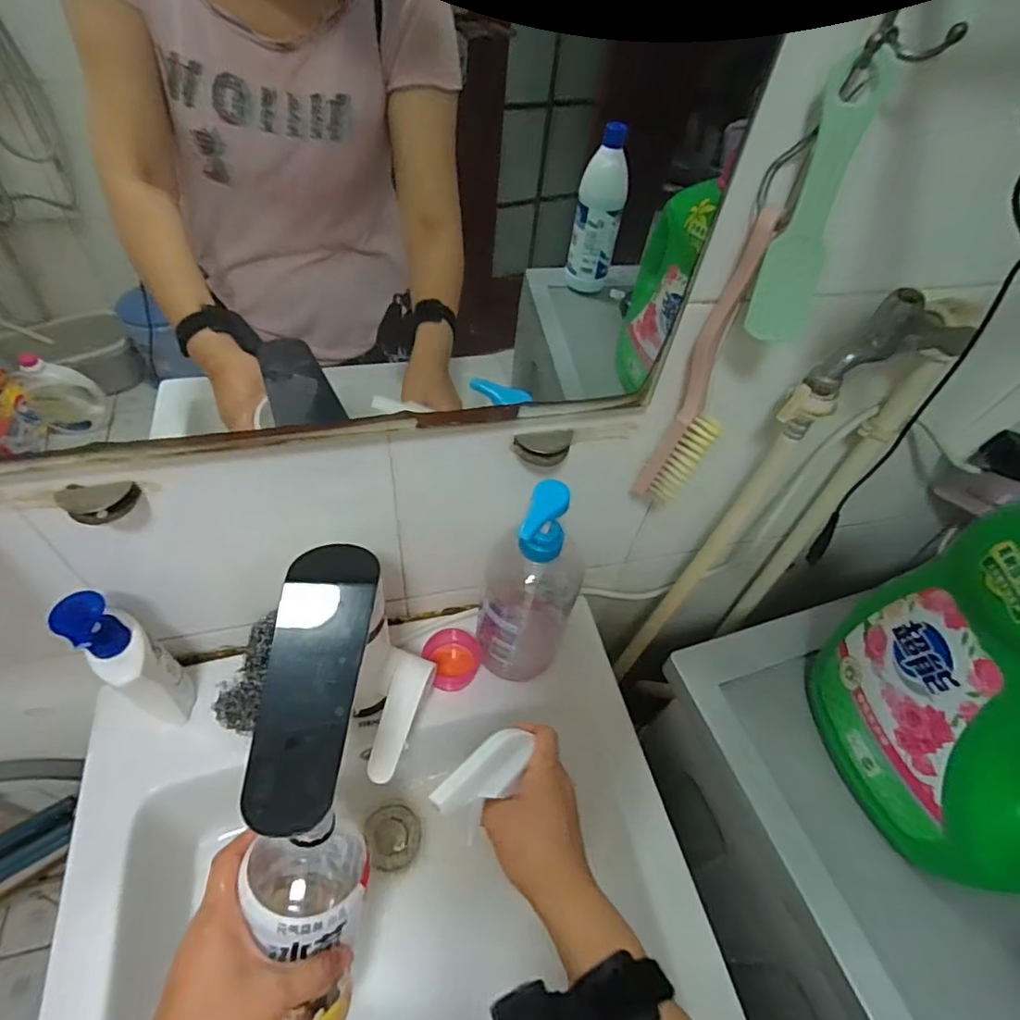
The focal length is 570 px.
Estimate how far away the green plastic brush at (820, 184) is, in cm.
32.2
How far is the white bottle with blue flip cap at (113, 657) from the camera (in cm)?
47.2
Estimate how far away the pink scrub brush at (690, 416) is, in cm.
41.1
